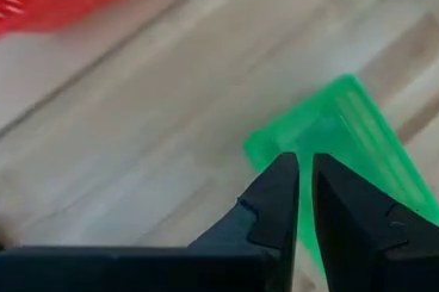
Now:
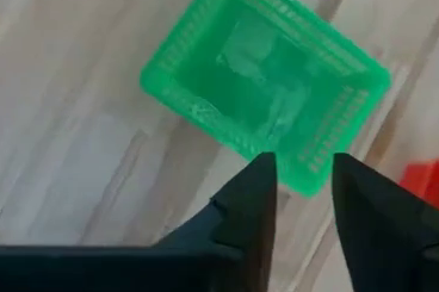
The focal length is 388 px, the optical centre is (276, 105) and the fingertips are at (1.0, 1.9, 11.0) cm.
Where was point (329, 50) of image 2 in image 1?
[392, 168]
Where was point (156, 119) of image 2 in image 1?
[229, 174]
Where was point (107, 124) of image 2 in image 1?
[187, 165]
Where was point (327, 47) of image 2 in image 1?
[392, 164]
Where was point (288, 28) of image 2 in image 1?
[365, 137]
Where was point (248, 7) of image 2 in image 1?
[341, 114]
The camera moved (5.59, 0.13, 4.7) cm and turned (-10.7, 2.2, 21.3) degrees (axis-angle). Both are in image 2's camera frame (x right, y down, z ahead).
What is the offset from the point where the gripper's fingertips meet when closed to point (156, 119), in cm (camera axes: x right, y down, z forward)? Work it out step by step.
Match in image 1: (229, 174)
Lens distortion: small
Corrected for the turn = (229, 174) rotated by (10.7, -2.2, -21.3) degrees = (230, 117)
Shift in x = 230 - 156 = 74 px
Pixels from centre = 230 - 276 = -46 px
Depth = (focal length * move right - pixels from centre * move ahead) / shift = (388 * 5.59 - (-46) * 4.7) / 74 = (2168.92 - (-216.2)) / 74 = 2385.12 / 74 = 32.2 cm
Right of the camera = (x - centre x) * depth / focal length = (156 - 276) * 32.2 / 388 = -10.0 cm
Down from the camera = (y - centre y) * depth / focal length = (119 - 105) * 32.2 / 388 = 1.2 cm
Offset = (right, down, depth) - fingertips = (-10.0, 1.2, 32.2) - (1.0, 1.9, 11.0) = (-11.0, -0.7, 21.2) cm
Would closing now pinch that exact spot? no
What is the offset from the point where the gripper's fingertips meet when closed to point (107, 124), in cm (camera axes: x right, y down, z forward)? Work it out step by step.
Match in image 1: (187, 165)
Lens distortion: small
Corrected for the turn = (187, 165) rotated by (10.7, -2.2, -21.3) degrees = (188, 124)
Shift in x = 188 - 107 = 81 px
Pixels from centre = 188 - 276 = -88 px
Depth = (focal length * move right - pixels from centre * move ahead) / shift = (388 * 5.59 - (-88) * 4.7) / 81 = (2168.92 - (-413.6)) / 81 = 2582.52 / 81 = 31.9 cm
Right of the camera = (x - centre x) * depth / focal length = (107 - 276) * 31.9 / 388 = -13.9 cm
Down from the camera = (y - centre y) * depth / focal length = (124 - 105) * 31.9 / 388 = 1.6 cm
Offset = (right, down, depth) - fingertips = (-13.9, 1.6, 31.9) - (1.0, 1.9, 11.0) = (-14.9, -0.3, 20.9) cm
Would closing now pinch that exact spot? no
